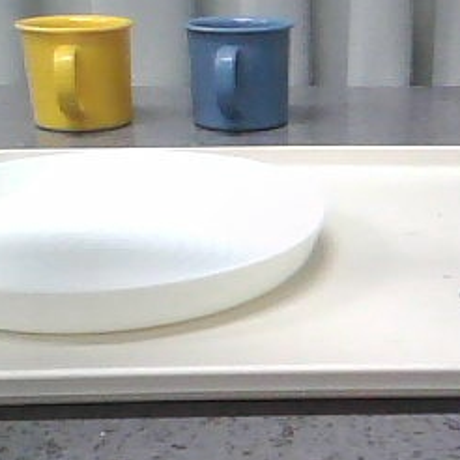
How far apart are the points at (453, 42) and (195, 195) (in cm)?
40.5
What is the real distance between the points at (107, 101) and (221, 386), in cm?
39.5
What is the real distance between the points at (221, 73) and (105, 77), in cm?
8.2
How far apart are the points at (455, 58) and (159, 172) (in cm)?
40.4
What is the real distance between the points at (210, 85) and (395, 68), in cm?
22.1
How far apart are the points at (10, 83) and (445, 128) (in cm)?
37.5
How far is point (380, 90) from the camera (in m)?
0.773
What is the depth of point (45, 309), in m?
0.300
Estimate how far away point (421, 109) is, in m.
0.842
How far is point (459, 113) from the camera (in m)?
0.792
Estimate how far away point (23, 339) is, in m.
0.311
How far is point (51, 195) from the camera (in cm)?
45.0
